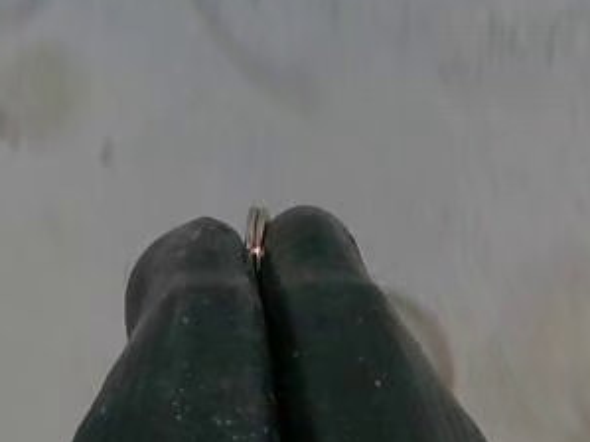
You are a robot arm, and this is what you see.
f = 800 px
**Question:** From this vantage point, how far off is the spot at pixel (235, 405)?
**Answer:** Approximately 6.3 cm.

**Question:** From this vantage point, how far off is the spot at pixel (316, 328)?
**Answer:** Approximately 7.1 cm.

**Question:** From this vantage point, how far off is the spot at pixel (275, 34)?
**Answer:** Approximately 17.5 cm.

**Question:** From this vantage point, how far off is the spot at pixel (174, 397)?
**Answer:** Approximately 6.2 cm.

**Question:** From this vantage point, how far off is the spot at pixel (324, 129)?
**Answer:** Approximately 18.1 cm.

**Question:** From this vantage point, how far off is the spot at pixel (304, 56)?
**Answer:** Approximately 17.6 cm.

